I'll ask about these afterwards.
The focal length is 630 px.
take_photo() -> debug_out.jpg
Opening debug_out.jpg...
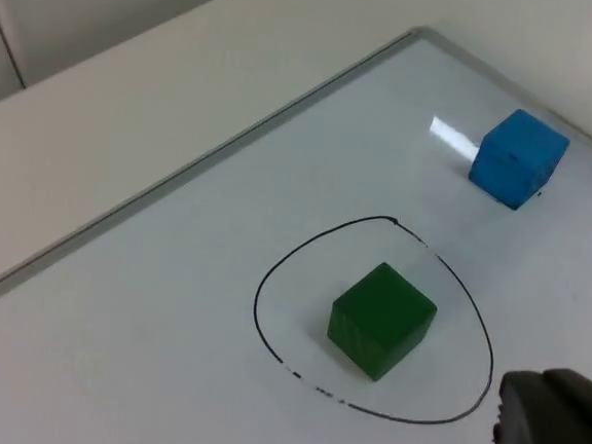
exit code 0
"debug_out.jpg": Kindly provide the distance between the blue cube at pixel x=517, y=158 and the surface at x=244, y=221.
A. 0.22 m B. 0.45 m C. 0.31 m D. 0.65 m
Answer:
A.
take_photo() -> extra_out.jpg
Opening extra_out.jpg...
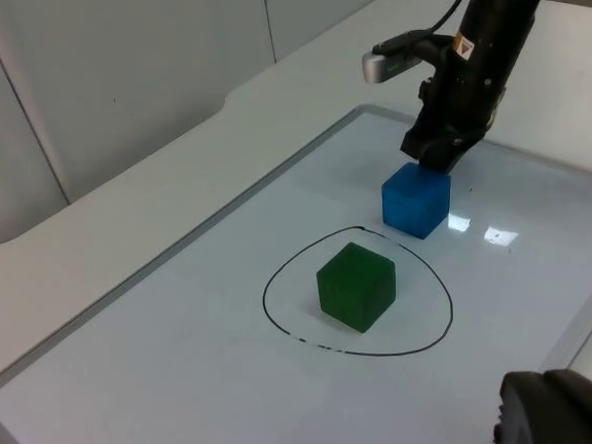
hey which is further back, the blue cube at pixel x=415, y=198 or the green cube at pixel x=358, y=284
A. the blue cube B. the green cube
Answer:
A.
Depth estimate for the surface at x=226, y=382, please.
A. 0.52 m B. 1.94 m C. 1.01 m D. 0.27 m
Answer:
A.
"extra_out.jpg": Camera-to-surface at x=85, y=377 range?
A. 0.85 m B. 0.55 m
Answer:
B.
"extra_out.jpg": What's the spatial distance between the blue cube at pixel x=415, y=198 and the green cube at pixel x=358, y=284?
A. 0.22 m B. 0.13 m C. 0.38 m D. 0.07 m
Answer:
B.
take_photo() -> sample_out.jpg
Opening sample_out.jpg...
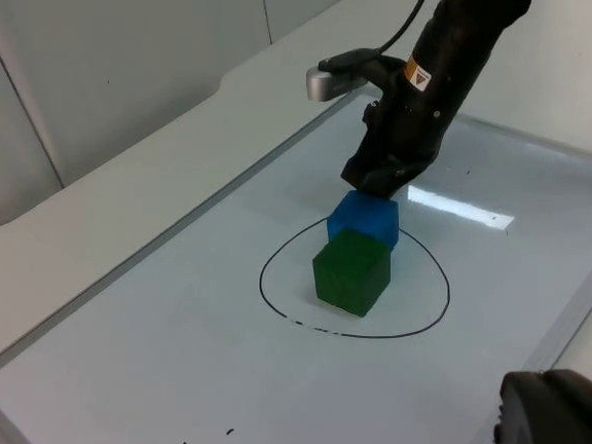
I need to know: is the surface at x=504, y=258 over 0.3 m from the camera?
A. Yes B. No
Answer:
A.
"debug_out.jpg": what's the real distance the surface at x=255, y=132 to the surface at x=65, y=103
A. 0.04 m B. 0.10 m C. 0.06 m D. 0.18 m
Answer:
D.
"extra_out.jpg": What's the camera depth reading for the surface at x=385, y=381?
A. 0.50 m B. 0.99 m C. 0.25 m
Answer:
A.
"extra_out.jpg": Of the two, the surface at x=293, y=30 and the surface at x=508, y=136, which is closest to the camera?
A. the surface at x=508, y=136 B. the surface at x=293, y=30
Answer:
A.
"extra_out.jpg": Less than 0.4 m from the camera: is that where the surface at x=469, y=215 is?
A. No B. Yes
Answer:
A.
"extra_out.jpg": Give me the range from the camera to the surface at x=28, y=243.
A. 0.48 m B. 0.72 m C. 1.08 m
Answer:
B.
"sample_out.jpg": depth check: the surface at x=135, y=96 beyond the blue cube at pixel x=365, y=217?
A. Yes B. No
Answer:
A.
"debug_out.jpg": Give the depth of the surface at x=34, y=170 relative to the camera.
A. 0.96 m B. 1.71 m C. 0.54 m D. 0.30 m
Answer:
C.
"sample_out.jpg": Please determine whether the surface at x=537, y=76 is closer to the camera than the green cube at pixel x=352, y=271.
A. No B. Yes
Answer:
A.
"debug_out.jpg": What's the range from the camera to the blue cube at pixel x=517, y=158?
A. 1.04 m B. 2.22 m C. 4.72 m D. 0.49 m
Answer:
D.
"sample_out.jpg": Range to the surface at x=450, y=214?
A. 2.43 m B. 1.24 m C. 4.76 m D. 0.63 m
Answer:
D.
